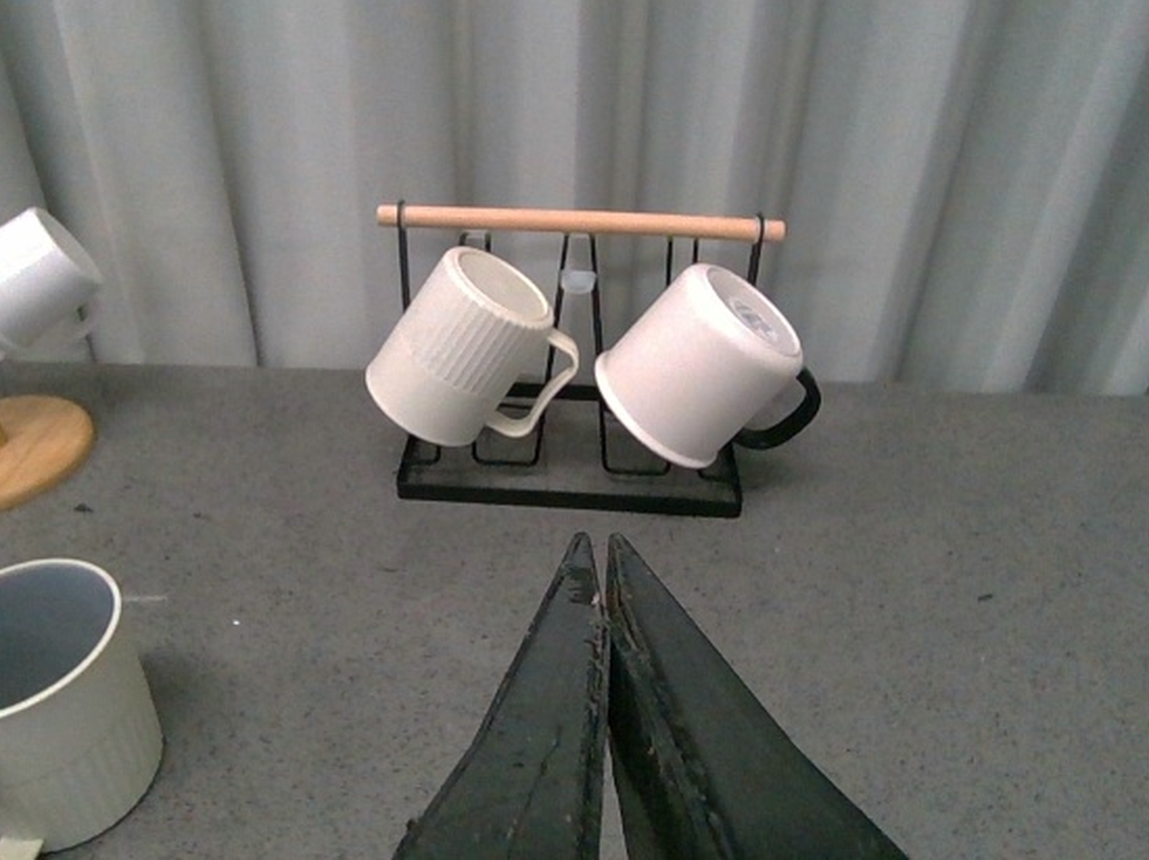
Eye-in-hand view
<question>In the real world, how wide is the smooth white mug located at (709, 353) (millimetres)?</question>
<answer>110 millimetres.</answer>
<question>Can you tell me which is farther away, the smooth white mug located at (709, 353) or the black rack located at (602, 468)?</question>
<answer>The black rack.</answer>
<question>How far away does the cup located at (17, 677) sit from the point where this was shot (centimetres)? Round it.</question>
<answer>36 centimetres.</answer>
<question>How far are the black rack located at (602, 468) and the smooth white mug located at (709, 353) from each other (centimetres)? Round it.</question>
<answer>15 centimetres.</answer>
